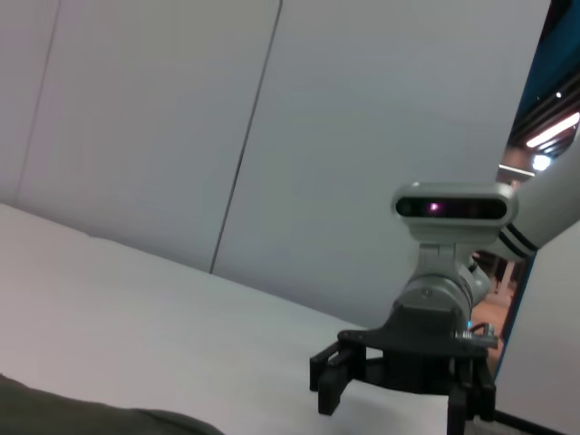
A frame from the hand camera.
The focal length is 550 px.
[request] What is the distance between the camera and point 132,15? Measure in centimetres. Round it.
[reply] 92
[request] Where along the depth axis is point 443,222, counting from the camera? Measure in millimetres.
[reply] 464
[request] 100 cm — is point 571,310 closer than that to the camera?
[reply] No.
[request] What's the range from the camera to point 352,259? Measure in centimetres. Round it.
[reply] 86
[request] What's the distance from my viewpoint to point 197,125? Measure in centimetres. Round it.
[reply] 90
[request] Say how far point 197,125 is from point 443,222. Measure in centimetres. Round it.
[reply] 54
